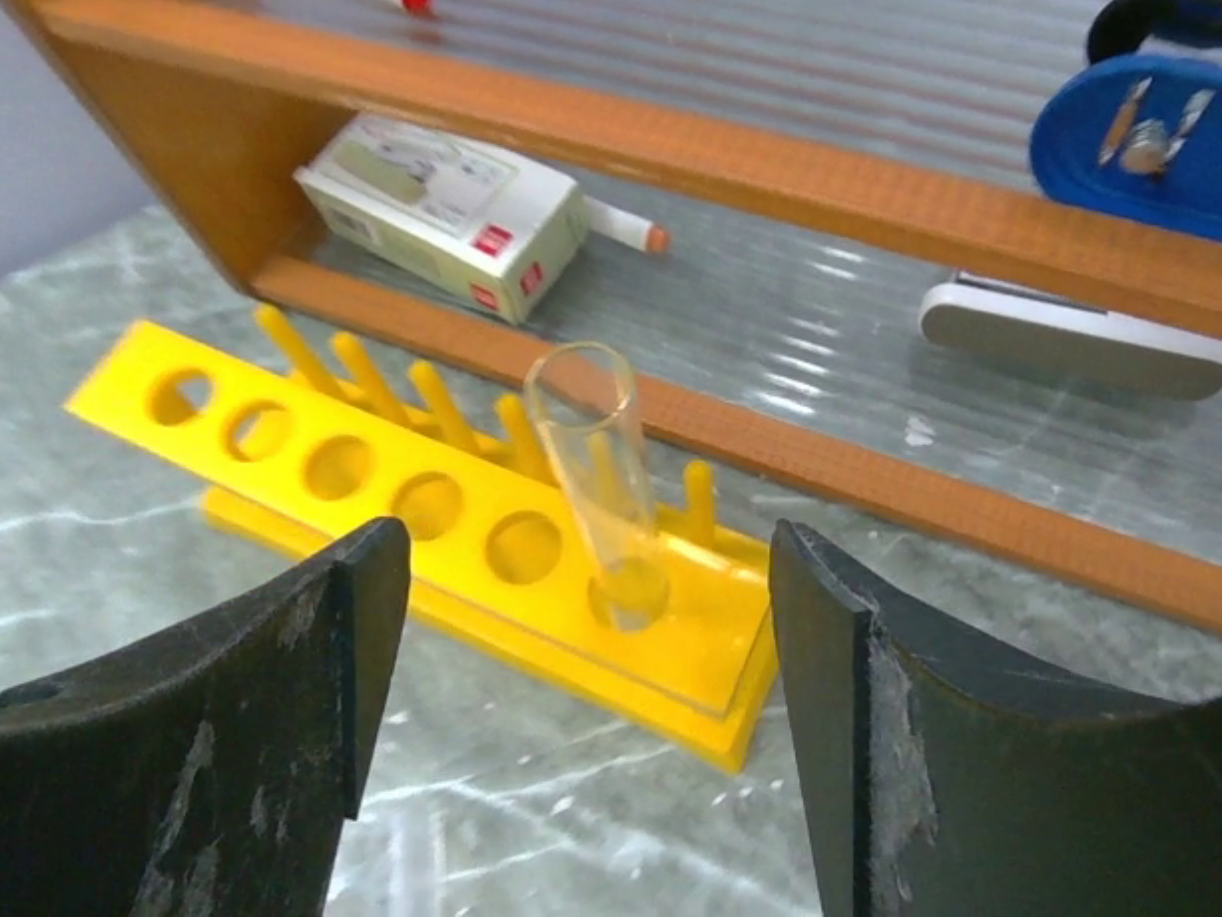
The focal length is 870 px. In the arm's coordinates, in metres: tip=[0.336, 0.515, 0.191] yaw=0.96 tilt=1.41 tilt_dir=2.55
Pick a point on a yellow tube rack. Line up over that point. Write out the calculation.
Yellow tube rack: at (315, 453)
Spot straight below the gripper: (637, 670)
Offset right in the picture ~ -0.097 m
Offset up in the picture ~ 0.067 m
Picture right, in the arm's axes = (cos(yaw), sin(yaw)) = (cos(0.96), sin(0.96)) = (0.574, 0.819)
Picture up, in the arm's axes = (-sin(yaw), cos(yaw)) = (-0.819, 0.574)
Move = offset right * picture right + offset up * picture up = -0.097 * (0.574, 0.819) + 0.067 * (-0.819, 0.574) = (-0.111, -0.041) m
Goal = tip + move = (0.336, 0.515) + (-0.111, -0.041) = (0.225, 0.474) m
Length of the move = sqrt((-0.111)**2 + (-0.041)**2) = 0.118 m
Lined up to begin with (within 0.02 m)? 0.118 >= 0.02, so no
